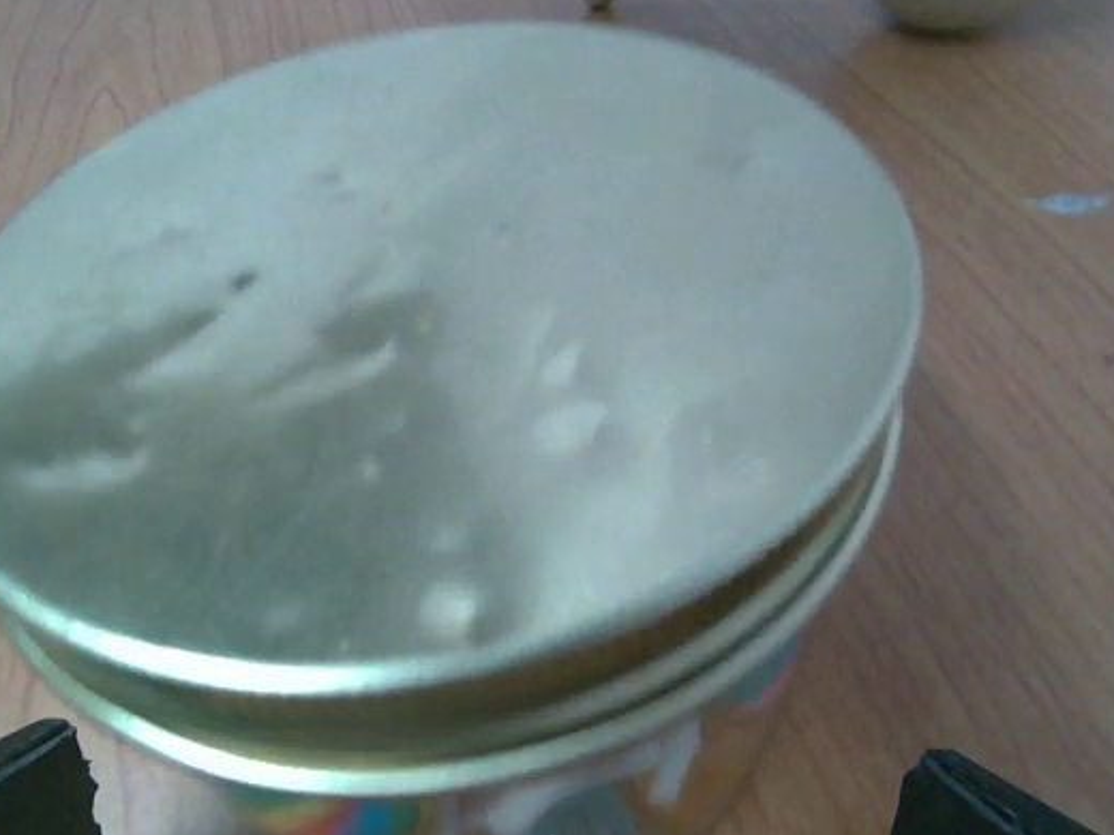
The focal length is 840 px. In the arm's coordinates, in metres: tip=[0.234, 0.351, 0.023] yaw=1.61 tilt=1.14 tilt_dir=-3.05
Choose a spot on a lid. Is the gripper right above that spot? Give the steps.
Lid: pixel (433, 352)
Going straight down, the gripper lands at: (499, 788)
Error right in the picture ≈ 0.002 m
Error up in the picture ≈ 0.013 m
Picture right, in the arm's axes = (cos(yaw), sin(yaw)) = (cos(1.61), sin(1.61)) = (-0.039, 0.999)
Picture up, in the arm's axes = (-sin(yaw), cos(yaw)) = (-0.999, -0.039)
Move = error right · picture right + error up · picture up = 0.002 · (-0.039, 0.999) + 0.013 · (-0.999, -0.039) = (-0.013, 0.001) m
Target = tip + move = (0.234, 0.351) + (-0.013, 0.001) = (0.221, 0.352) m
Length of the move = √((-0.013)² + 0.001²) = 0.013 m
Lined up (within 0.02 m)? 0.013 < 0.02, so yes
